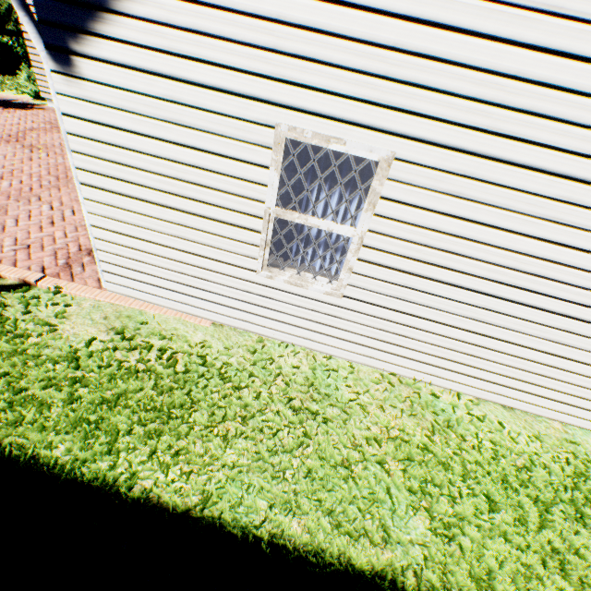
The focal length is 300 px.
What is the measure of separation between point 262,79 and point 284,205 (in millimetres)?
1153

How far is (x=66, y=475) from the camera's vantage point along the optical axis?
2.30 m

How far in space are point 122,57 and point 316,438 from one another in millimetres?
3854

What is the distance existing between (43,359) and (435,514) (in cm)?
406

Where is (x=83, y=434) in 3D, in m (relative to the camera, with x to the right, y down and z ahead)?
(-1.81, 1.18, 2.52)

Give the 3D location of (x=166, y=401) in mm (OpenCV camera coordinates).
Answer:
(-1295, 1063, 2971)

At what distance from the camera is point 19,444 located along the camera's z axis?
245 centimetres

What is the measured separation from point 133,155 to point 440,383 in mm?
4449

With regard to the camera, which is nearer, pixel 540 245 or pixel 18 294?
pixel 540 245

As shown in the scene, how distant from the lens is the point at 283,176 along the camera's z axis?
3.13 meters

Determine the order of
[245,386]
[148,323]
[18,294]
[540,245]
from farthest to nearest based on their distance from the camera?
[18,294] > [148,323] > [245,386] > [540,245]

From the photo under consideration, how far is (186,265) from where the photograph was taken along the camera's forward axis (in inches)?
142

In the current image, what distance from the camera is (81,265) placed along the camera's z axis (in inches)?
183

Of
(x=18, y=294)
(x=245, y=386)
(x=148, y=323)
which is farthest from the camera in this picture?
(x=18, y=294)

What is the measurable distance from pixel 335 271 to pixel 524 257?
6.09 ft

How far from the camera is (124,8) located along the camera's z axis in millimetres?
2260

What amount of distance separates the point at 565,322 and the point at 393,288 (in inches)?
68.8

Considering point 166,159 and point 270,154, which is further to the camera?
point 166,159

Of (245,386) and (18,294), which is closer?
(245,386)

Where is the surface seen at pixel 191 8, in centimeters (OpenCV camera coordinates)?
(-77, -211, 218)

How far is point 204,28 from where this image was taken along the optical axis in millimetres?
2229

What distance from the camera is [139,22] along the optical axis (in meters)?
2.29

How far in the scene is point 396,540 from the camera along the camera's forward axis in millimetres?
2406
